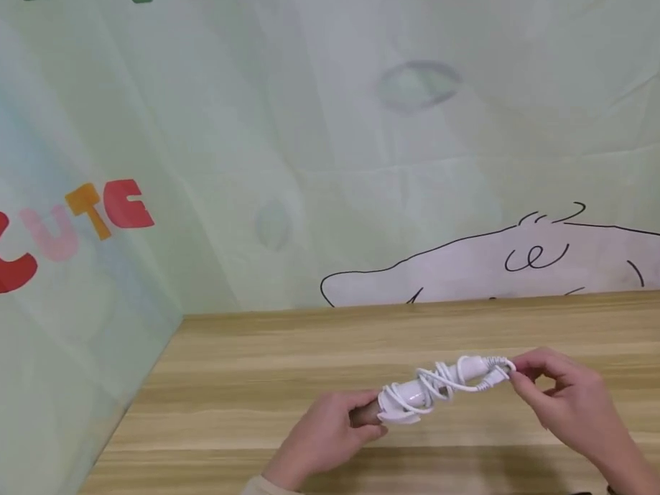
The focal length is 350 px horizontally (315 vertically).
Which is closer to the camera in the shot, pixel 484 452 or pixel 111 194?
pixel 484 452

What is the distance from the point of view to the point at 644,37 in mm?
417

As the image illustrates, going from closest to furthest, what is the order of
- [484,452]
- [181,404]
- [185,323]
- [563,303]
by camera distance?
[484,452], [181,404], [563,303], [185,323]

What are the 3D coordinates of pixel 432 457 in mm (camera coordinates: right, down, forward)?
(136, 309, 458)

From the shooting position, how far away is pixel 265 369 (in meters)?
0.609

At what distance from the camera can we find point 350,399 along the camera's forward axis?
0.404 metres

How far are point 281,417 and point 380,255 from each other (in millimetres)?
335

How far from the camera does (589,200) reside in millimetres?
551

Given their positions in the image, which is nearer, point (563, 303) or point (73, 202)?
point (73, 202)

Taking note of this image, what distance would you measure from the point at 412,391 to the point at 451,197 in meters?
0.341

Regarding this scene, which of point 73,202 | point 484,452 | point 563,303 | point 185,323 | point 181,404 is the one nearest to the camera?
point 484,452

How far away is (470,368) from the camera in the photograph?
380 millimetres

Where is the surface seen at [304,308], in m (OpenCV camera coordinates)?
(-0.052, 0.144, 0.743)

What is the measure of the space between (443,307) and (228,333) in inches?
17.14

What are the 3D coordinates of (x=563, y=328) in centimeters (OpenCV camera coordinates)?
(40.8, 15.8, 59.6)

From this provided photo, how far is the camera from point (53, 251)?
487 mm

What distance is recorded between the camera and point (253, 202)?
1.980ft

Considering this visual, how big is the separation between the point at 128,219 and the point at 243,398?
383 mm

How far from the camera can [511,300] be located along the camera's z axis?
0.691m

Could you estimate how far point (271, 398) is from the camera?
0.553m

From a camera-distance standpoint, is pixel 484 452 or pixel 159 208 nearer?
pixel 484 452

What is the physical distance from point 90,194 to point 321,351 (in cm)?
47.0

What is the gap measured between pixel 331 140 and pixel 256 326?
42.8cm
